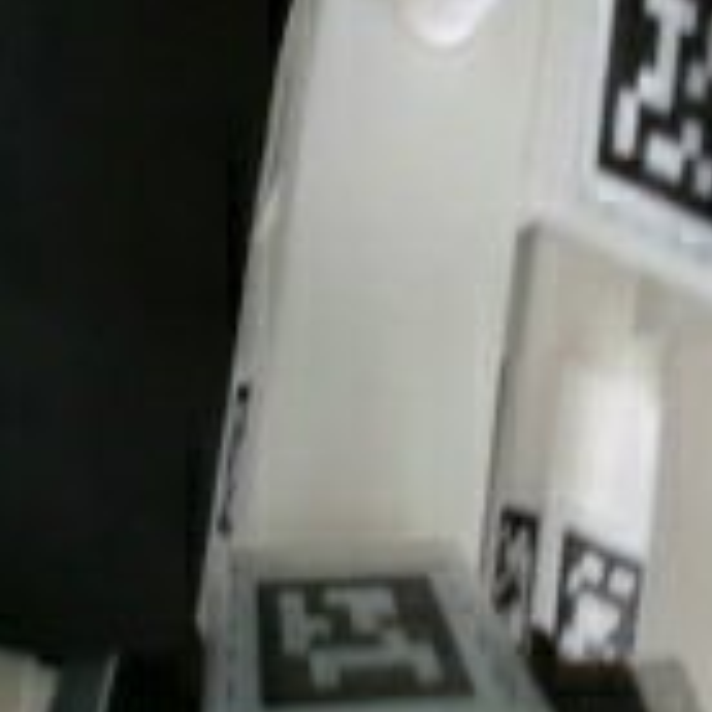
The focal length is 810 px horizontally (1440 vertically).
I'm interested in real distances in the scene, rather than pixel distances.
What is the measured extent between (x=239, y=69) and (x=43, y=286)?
0.064 metres

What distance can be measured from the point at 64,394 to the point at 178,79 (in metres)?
0.060

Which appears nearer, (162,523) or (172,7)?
(172,7)

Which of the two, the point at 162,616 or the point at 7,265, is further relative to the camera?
the point at 162,616

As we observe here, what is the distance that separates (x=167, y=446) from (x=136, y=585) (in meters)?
0.027

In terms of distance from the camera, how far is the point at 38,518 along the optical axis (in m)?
0.232

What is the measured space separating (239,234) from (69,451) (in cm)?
6.0

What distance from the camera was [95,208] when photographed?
0.707 ft

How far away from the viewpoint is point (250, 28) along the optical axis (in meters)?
0.210

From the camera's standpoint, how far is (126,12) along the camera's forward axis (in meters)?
0.206

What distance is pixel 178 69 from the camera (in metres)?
0.210

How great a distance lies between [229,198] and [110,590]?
0.250ft

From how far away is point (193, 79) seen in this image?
21.1 centimetres

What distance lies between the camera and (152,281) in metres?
0.221

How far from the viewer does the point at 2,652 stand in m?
0.239

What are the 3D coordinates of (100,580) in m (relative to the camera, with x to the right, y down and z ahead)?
(-0.075, 0.037, 0.238)

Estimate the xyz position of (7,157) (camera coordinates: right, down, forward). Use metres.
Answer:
(-0.092, -0.029, 0.211)

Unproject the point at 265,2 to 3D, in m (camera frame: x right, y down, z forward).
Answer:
(-0.023, -0.052, 0.209)

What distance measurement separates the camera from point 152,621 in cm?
24.2
